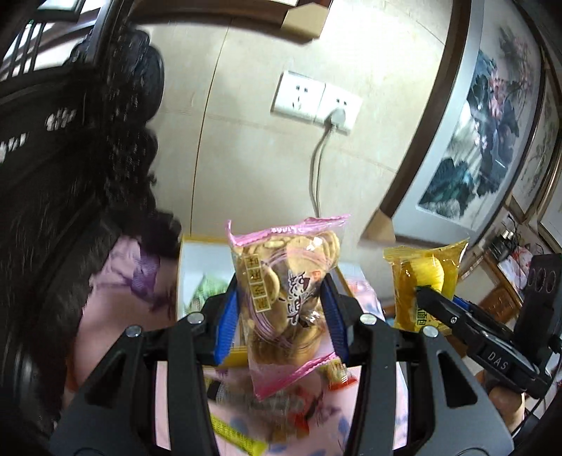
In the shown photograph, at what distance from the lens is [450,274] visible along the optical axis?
0.452 feet

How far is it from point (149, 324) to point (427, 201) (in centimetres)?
74.6

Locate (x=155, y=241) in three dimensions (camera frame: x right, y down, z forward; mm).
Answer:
(-287, 43, 434)

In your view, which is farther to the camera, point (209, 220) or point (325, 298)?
point (209, 220)

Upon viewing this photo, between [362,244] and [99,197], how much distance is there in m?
0.71

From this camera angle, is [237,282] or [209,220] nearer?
[237,282]

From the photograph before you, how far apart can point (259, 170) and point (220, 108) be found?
0.16 metres

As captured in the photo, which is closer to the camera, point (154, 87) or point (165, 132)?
point (154, 87)

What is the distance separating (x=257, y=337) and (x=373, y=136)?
1.553 ft

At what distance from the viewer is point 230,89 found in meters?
0.35

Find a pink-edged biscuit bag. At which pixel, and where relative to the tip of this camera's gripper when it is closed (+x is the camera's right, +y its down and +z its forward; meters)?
(286, 298), offset (0.003, 0.001, -0.034)

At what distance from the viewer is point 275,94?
0.36 m

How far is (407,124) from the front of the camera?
41.2 centimetres

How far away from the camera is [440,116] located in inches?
14.10

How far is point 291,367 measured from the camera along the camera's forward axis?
0.09 m

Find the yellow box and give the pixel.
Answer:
(183,276)

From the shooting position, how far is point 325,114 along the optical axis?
387 millimetres

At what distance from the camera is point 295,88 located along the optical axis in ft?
1.16

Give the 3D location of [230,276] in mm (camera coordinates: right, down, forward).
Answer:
(-116, 124, 486)
